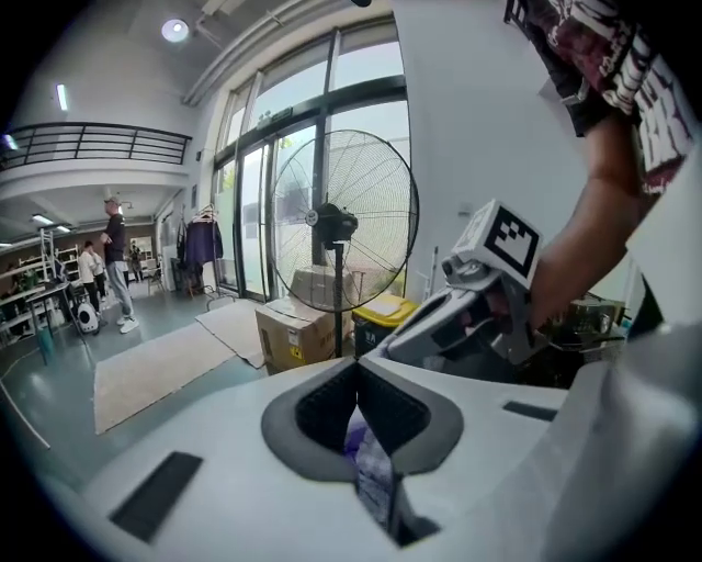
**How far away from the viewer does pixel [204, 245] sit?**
198.4 cm.

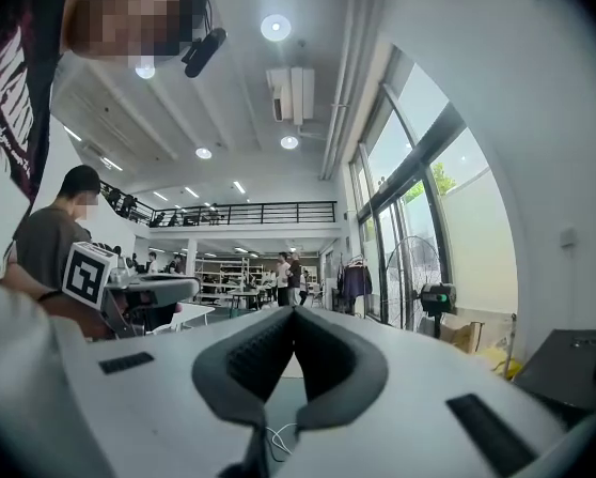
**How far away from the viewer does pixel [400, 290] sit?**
229.6 cm.

